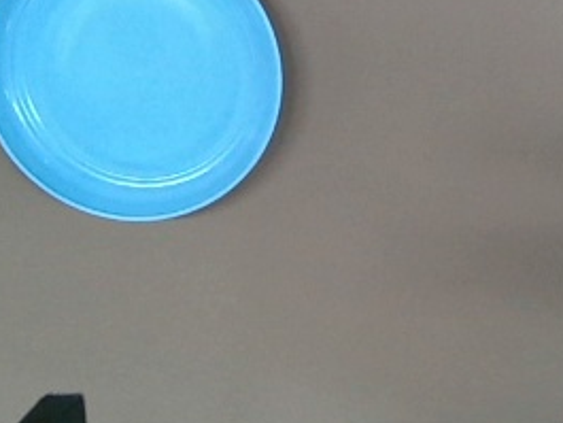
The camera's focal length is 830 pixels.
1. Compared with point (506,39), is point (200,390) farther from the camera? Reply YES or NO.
YES
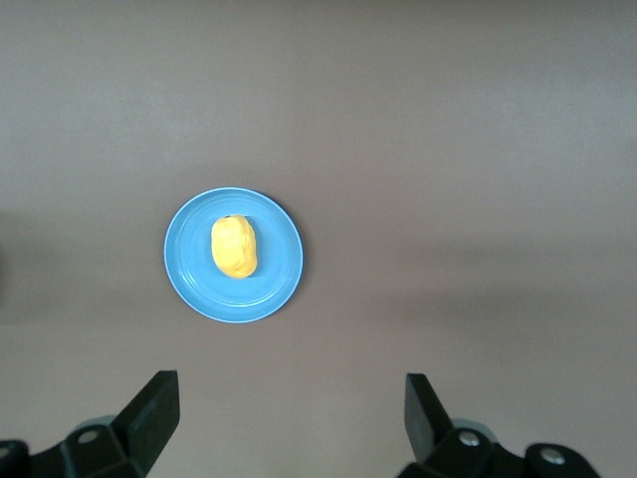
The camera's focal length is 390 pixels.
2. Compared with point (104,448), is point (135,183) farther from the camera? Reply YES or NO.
YES
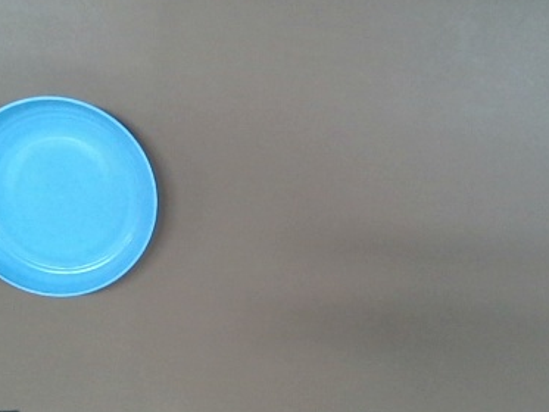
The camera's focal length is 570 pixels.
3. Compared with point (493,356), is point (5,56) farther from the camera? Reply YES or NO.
NO
